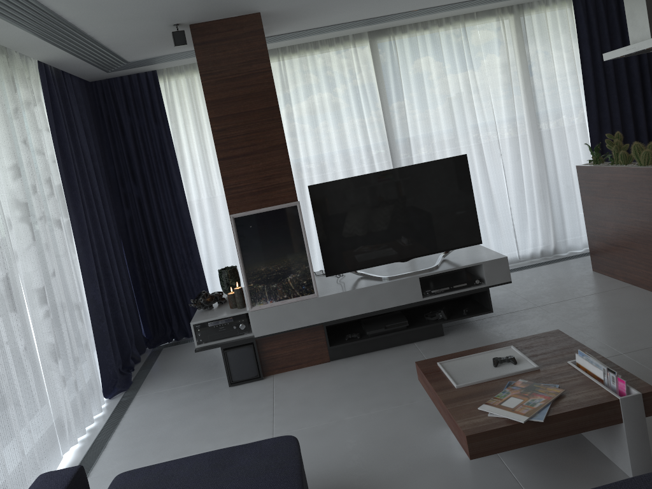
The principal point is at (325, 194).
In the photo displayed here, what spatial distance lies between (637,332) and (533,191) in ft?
7.53

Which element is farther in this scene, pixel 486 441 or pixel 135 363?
pixel 135 363

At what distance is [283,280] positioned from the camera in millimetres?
4016

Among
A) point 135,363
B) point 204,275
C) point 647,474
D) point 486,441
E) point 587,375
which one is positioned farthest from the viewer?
point 204,275

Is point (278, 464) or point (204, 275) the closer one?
point (278, 464)

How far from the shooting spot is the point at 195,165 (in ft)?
17.8

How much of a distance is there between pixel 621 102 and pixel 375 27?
2.64 meters

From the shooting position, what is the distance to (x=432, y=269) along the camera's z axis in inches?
164

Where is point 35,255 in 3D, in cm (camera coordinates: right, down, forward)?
(-176, 37, 341)

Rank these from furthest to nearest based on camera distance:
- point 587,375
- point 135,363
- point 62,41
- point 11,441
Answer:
point 135,363, point 62,41, point 11,441, point 587,375

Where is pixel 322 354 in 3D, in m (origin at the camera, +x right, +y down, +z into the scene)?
(-0.03, 1.17, 4.11)

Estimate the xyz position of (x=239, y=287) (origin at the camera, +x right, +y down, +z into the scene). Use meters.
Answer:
(-0.64, 0.69, 4.14)

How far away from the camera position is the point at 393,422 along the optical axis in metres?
3.07

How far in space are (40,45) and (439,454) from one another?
134 inches

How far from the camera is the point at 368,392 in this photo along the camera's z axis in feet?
11.5

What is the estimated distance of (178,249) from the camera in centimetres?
538

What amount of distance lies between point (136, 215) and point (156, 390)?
1756mm

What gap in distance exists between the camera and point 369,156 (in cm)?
553

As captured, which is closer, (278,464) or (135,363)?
(278,464)

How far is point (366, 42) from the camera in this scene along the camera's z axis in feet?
18.1

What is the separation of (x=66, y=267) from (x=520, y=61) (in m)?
4.53

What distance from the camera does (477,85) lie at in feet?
18.4

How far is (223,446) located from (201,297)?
128 centimetres
